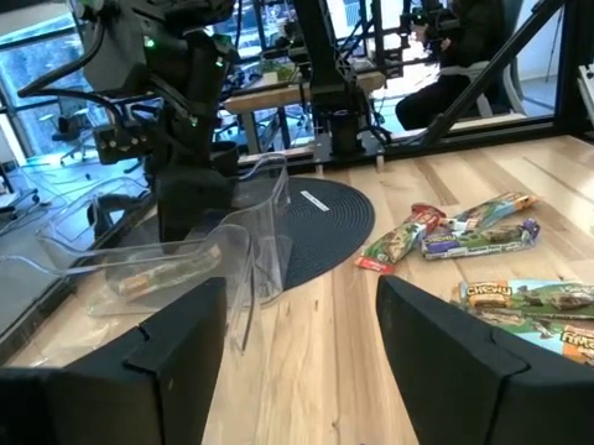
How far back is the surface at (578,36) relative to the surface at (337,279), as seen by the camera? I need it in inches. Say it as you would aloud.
Nine inches.
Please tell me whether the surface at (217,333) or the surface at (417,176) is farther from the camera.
The surface at (417,176).
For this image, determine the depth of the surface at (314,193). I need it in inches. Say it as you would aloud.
Twenty-six inches.
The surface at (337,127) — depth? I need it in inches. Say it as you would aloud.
Twenty-nine inches.
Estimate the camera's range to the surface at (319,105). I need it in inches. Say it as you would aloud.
Twenty-seven inches.
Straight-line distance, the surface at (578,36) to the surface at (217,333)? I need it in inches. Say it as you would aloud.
Thirty-one inches.
